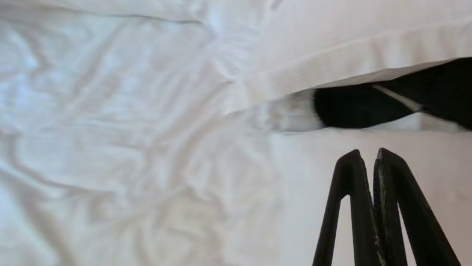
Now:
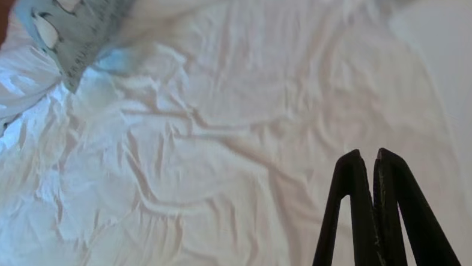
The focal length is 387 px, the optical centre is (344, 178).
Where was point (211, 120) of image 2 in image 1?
[26, 157]
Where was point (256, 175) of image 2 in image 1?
[42, 259]
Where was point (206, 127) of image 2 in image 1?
[14, 165]
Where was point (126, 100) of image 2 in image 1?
out of view
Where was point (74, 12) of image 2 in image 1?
out of view
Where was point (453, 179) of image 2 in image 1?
out of view
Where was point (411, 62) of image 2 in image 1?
[276, 191]
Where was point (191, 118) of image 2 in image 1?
[3, 143]
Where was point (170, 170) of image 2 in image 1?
out of view
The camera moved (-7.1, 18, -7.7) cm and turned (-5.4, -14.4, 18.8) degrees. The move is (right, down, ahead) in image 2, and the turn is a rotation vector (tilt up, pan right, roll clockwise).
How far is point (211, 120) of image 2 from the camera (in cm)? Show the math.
Match in image 1: (26, 157)
Lens distortion: small
With the camera's turn undone = (26, 157) rotated by (5.4, 14.4, -18.8) degrees = (165, 201)
Disparity in y = 201 - 120 = 81 px
Pixels from centre = 201 - 178 = 23 px
Depth = (focal length * move down - pixels from centre * move ahead) / disparity = (387 * 18 - 23 * (-7.7)) / 81 = (6966 - (-177.1)) / 81 = 7143.1 / 81 = 88.2 cm
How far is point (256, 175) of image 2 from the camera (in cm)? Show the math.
Match in image 1: (42, 259)
Lens distortion: small
With the camera's turn undone = (42, 259) rotated by (5.4, 14.4, -18.8) degrees = (207, 278)
Disparity in y = 278 - 175 = 103 px
Pixels from centre = 278 - 178 = 100 px
Depth = (focal length * move down - pixels from centre * move ahead) / disparity = (387 * 18 - 100 * (-7.7)) / 103 = (6966 - (-770)) / 103 = 7736 / 103 = 75.1 cm
